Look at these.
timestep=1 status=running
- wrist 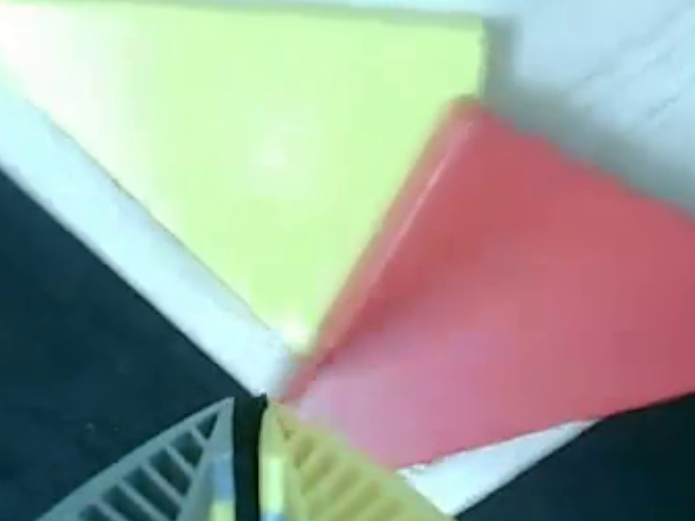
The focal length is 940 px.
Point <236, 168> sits 5.1 inches from the camera.
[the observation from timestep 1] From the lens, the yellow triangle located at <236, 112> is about 5.0 inches away.
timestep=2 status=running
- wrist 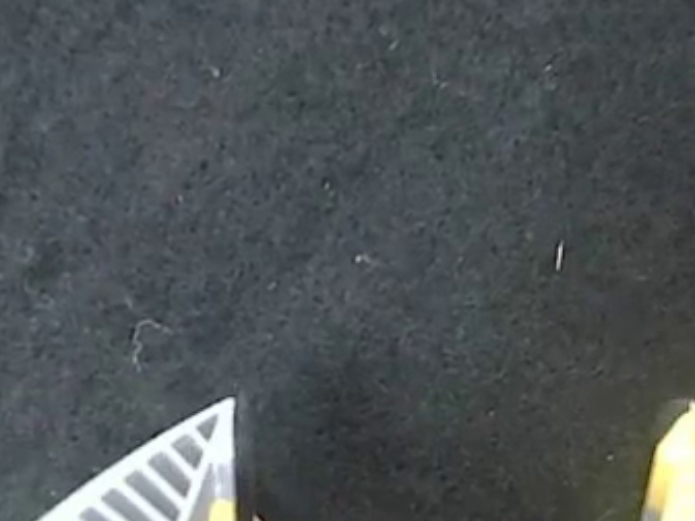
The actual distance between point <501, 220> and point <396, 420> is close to 1.4 inches.
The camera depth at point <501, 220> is 6.0 inches.
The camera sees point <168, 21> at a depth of 5.6 inches.
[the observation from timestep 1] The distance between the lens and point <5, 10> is 4.7 inches.
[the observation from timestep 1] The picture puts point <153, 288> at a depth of 5.5 inches.
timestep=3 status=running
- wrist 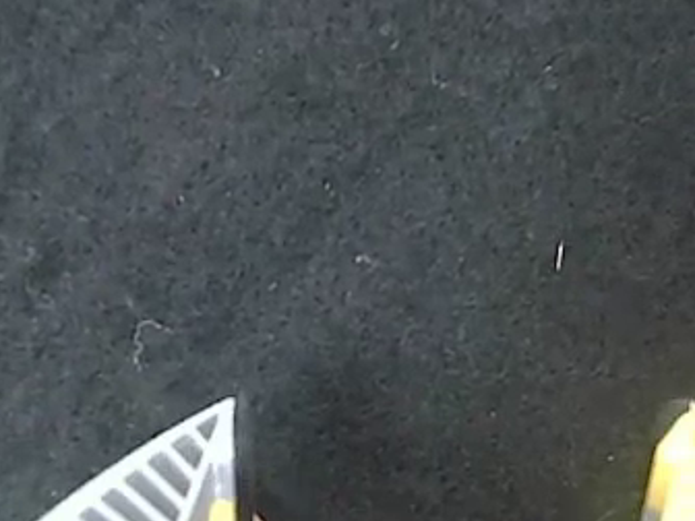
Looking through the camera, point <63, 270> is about 5.5 inches away.
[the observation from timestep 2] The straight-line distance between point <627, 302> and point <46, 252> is 3.6 inches.
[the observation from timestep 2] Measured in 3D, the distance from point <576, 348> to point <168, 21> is 3.2 inches.
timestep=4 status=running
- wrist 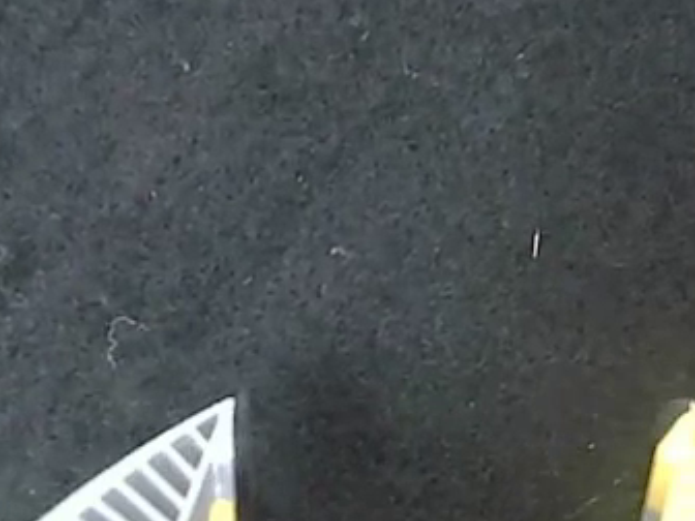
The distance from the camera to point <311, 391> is 5.8 inches.
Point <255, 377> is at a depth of 5.7 inches.
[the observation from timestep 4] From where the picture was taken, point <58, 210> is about 5.5 inches away.
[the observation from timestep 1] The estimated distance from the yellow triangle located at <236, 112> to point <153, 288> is 1.2 inches.
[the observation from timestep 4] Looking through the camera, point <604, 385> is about 6.1 inches away.
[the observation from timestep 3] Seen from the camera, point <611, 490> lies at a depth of 6.1 inches.
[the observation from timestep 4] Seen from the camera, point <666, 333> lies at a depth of 6.2 inches.
